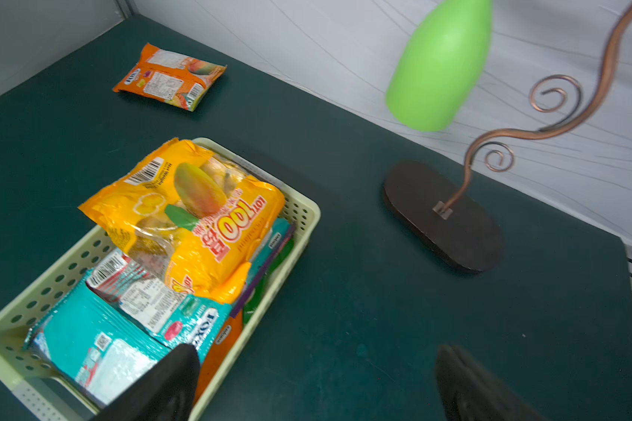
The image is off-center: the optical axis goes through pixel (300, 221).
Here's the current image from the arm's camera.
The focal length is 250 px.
where is the teal packet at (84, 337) relative to the camera? answer as x, y, z in cm, using x right, y down, z forward.
(-22.7, 11.3, 24.8)
